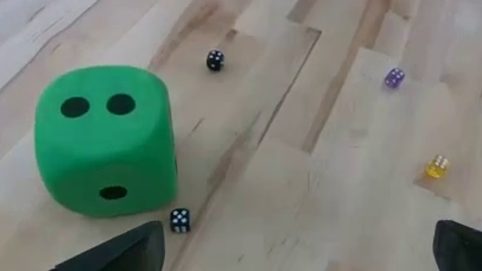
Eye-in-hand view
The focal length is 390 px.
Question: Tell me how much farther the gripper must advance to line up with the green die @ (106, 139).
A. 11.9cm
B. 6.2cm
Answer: A. 11.9cm

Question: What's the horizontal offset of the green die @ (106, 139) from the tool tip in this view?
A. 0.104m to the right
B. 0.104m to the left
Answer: B. 0.104m to the left

